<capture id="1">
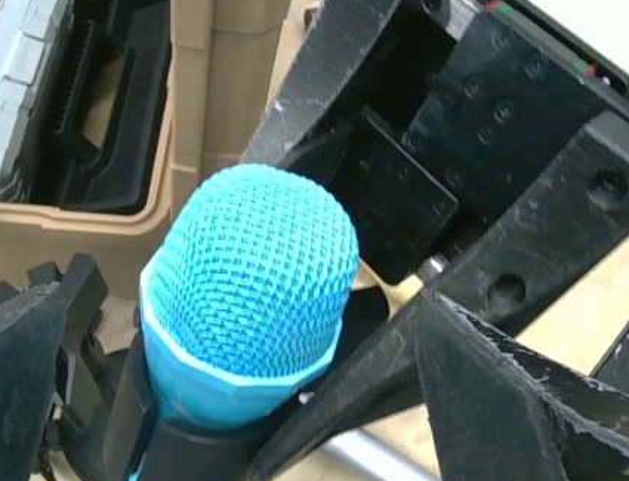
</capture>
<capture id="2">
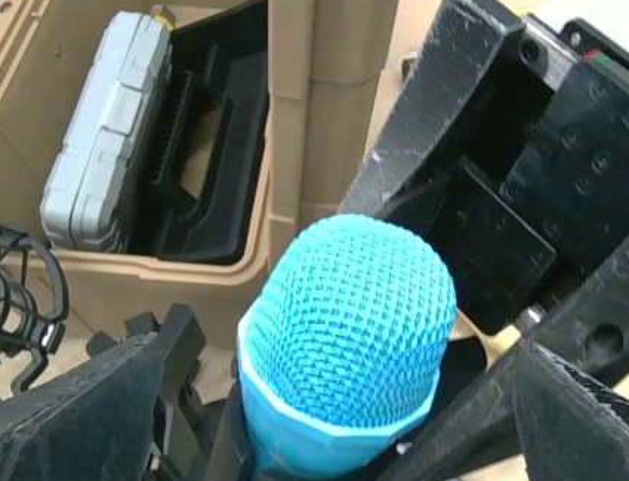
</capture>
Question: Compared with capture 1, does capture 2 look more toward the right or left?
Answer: left

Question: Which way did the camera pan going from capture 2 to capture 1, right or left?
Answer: right

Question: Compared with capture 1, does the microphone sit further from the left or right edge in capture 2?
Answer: left

